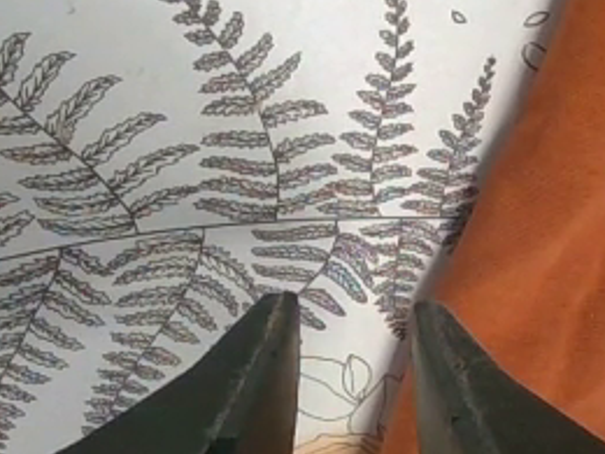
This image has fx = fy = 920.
measured depth of point 420,236	0.179 m
measured depth of point 485,322	0.182 m
farther one between point 515,357 and point 603,115	point 515,357
greater camera distance (point 406,441, point 536,117)	point 406,441
point 375,213 camera distance	0.173 m
